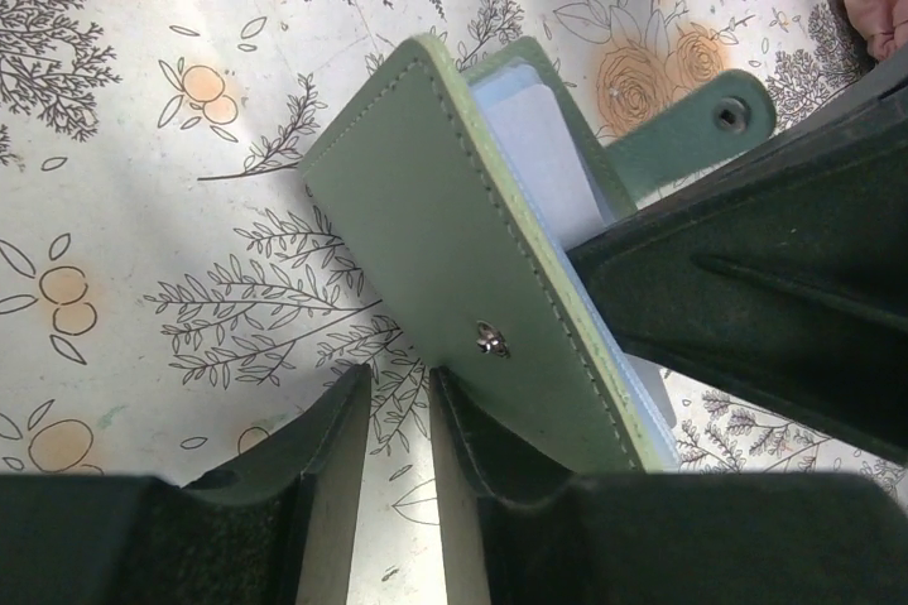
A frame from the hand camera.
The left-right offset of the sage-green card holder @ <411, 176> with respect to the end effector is 3 millimeters to the right.
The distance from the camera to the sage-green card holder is 105 millimeters.
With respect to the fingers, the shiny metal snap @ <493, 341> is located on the right.
